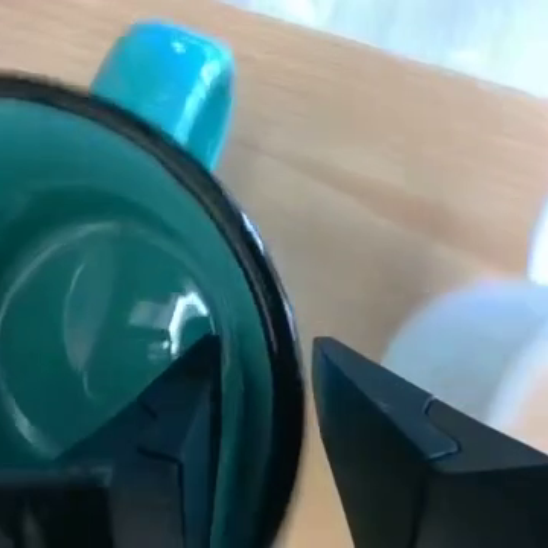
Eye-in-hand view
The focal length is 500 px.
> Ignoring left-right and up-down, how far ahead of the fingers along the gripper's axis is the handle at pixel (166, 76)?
Something like 2.6 centimeters.
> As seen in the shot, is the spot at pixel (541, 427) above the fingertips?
No.
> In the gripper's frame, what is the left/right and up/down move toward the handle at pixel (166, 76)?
It's 2.6 centimeters to the left and 5.9 centimeters up in the gripper's frame.
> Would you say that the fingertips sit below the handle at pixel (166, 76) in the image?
Yes.
